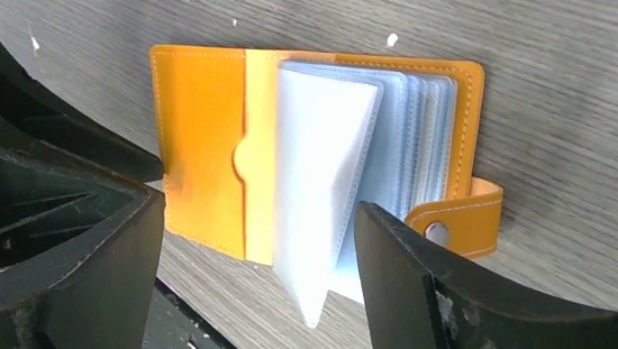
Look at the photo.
depth of point (x=379, y=43): 19 centimeters.
the holder located at (x=200, y=144) depth (from camera): 24 centimeters.
point (x=244, y=320) ↔ point (x=405, y=276) distance: 19 centimeters.
